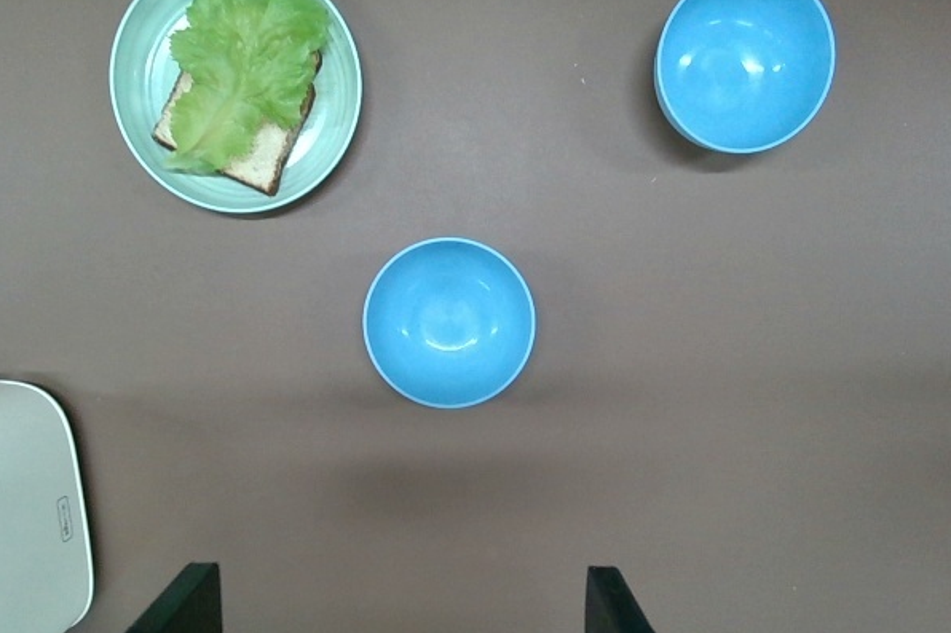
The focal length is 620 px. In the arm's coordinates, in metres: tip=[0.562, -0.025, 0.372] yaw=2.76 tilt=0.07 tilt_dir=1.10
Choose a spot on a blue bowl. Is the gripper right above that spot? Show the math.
Blue bowl: pixel (450, 324)
Spot straight below the gripper: (436, 350)
Offset right in the picture ≈ 0.013 m
Offset up in the picture ≈ 0.021 m
Picture right, in the arm's axes = (cos(yaw), sin(yaw)) = (cos(2.76), sin(2.76)) = (-0.928, 0.372)
Picture up, in the arm's axes = (-sin(yaw), cos(yaw)) = (-0.372, -0.928)
Move = offset right × picture right + offset up × picture up = 0.013 × (-0.928, 0.372) + 0.021 × (-0.372, -0.928) = (-0.020, -0.015) m
New position = tip + move = (0.562, -0.025) + (-0.020, -0.015) = (0.542, -0.040) m
Length of the move = √((-0.020)² + (-0.015)²) = 0.025 m
Lined up (within 0.02 m)? 0.025 ≥ 0.02, so no
